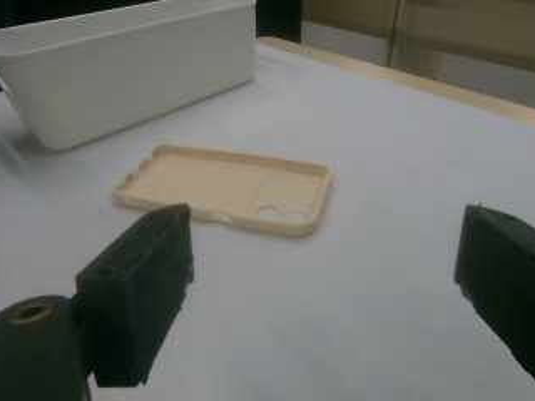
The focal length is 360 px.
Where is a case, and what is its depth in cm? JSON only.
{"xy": [223, 184], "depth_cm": 30.3}
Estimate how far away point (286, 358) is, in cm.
18.8
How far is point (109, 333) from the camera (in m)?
0.07
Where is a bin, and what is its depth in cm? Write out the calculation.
Position in the image: (131, 71)
Endpoints: (7, 93), (254, 49)
Span in the image = √((254 - 7)² + (93 - 49)²) = 251 px
True span ≈ 25.6 cm
Distance from the camera = focal length × true span / span in the image = 360 × 25.6 / 251 = 36.7 cm
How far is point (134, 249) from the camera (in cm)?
7.3
